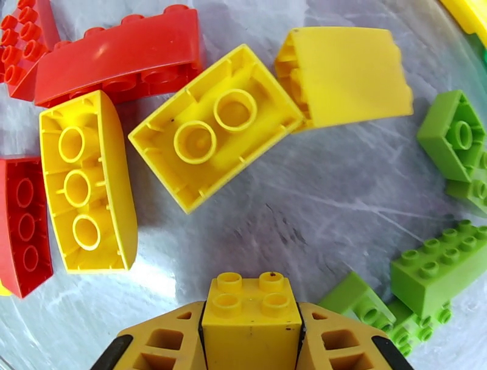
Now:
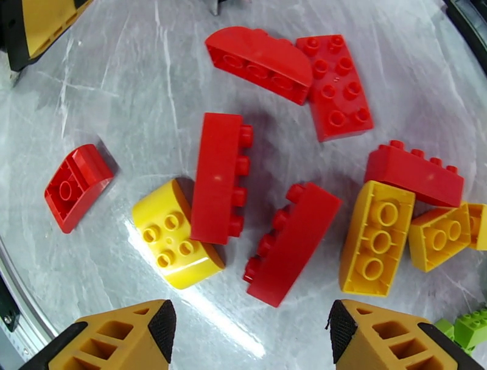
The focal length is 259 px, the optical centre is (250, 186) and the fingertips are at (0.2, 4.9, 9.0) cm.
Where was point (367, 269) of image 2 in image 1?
[80, 233]
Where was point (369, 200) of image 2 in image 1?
[42, 139]
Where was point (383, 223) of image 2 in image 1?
[70, 159]
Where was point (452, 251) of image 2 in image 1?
[247, 152]
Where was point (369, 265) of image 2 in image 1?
[79, 227]
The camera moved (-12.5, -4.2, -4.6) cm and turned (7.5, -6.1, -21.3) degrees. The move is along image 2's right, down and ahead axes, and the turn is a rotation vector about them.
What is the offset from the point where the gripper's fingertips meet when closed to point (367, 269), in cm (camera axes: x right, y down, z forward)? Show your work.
Same point in image 1: (80, 233)
Lens distortion: too large to triangulate
Depth: about 13.2 cm
Right of the camera: about 6.8 cm
Down from the camera: about 4.8 cm
Offset = (right, down, depth) - fingertips = (6.8, 4.8, 13.2) - (0.2, 4.9, 9.0) = (6.6, -0.1, 4.2) cm
Between the fingers? no
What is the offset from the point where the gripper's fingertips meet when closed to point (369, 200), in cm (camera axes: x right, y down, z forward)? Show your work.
Same point in image 1: (42, 139)
Lens distortion: too large to triangulate
Depth: about 12.6 cm
Right of the camera: about 6.3 cm
Down from the camera: about 0.7 cm
Offset = (right, down, depth) - fingertips = (6.3, 0.7, 12.6) - (0.2, 4.9, 9.0) = (6.1, -4.2, 3.6) cm
Between the fingers? no
